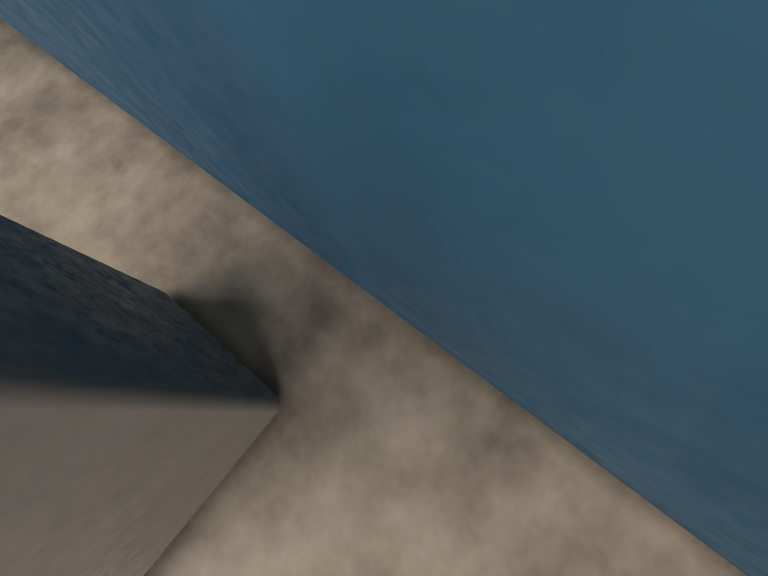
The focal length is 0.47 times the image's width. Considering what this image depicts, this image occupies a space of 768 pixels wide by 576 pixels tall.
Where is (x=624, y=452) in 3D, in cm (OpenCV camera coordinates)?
(39.2, 26.8, 61.6)

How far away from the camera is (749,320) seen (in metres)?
0.21

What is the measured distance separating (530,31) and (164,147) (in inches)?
54.86

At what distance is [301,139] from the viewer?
0.44m

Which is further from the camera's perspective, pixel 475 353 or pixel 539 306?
pixel 475 353

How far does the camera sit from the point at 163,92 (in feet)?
2.34

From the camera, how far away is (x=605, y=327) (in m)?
0.33

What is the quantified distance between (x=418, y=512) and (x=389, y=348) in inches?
14.71

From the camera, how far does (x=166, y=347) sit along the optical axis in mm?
655

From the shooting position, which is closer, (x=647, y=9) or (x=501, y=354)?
(x=647, y=9)

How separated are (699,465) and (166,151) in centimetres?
150.6

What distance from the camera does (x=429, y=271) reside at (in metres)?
0.53

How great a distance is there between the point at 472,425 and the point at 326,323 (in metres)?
0.44

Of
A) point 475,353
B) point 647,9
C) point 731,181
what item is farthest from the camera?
point 475,353

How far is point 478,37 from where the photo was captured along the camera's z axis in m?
0.18

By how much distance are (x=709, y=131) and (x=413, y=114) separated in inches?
6.69

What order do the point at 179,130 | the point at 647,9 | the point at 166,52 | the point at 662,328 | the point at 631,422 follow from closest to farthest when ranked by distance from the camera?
the point at 647,9 → the point at 662,328 → the point at 631,422 → the point at 166,52 → the point at 179,130

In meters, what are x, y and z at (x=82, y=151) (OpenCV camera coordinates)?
(-1.025, -0.464, 1.286)

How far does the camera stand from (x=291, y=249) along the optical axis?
1087mm

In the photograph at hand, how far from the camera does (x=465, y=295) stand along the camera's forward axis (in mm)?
507

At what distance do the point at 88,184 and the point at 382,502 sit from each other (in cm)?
132.5

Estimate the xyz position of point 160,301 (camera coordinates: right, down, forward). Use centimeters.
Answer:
(-54.2, 3.3, 91.7)
